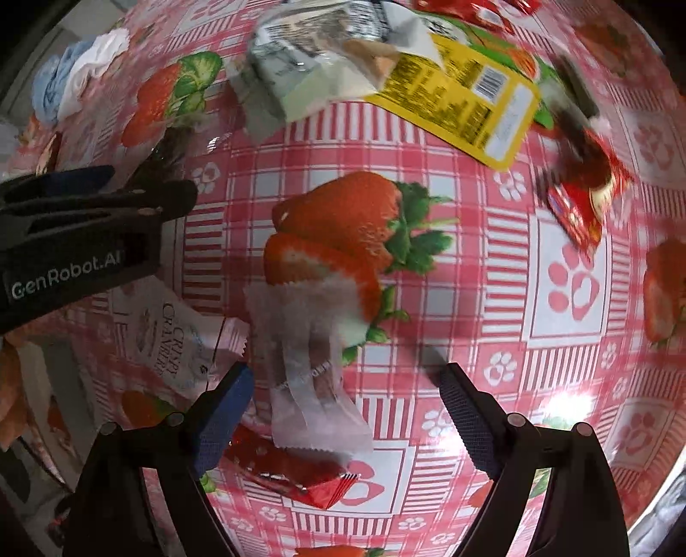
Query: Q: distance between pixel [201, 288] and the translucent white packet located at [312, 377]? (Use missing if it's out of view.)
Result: approx. 8.3 cm
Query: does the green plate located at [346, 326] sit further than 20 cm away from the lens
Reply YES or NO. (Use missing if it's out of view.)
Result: missing
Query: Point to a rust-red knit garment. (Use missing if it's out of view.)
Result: missing
